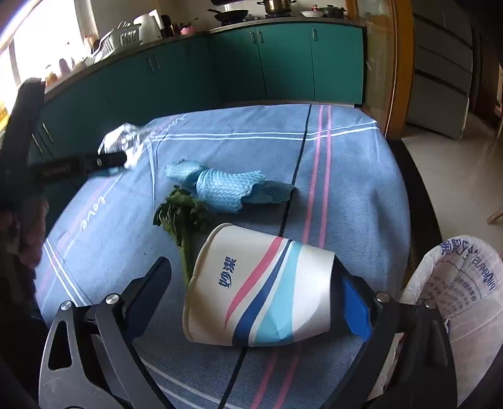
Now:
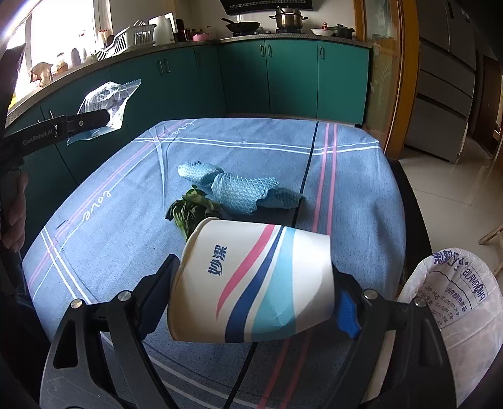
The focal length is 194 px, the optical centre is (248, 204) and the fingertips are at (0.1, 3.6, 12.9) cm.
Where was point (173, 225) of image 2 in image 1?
[162, 229]
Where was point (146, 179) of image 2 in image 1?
[137, 182]
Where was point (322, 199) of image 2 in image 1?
[316, 190]
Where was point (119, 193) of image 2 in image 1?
[113, 198]
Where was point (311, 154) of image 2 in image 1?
[304, 140]
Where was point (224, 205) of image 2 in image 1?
[209, 205]
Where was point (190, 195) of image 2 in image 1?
[173, 196]
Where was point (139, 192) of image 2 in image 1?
[130, 196]
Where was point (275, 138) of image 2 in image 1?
[266, 126]
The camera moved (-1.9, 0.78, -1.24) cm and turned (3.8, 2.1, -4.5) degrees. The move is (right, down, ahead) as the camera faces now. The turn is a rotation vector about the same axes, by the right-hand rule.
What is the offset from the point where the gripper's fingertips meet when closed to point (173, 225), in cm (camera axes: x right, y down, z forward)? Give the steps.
Match in image 1: (162, 229)
Lens distortion: too large to triangulate
Estimated depth ≈ 19.8 cm
Right of the camera ≈ -8.1 cm
Down from the camera ≈ 2.3 cm
From the fingertips = (right, down, depth) − fingertips = (-8.1, 2.3, 19.8) − (0.1, 3.6, 12.9) = (-8.2, -1.3, 6.9) cm
If I closed now, would that point be between the fingertips? no
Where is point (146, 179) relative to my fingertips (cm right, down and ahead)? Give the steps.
Match in image 1: (137, 182)
Lens distortion: too large to triangulate
Estimated depth ≈ 27.1 cm
Right of the camera ≈ -15.9 cm
Down from the camera ≈ -3.8 cm
From the fingertips = (right, down, depth) − fingertips = (-15.9, -3.8, 27.1) − (0.1, 3.6, 12.9) = (-16.0, -7.4, 14.2) cm
If I closed now, would that point be between the fingertips? no
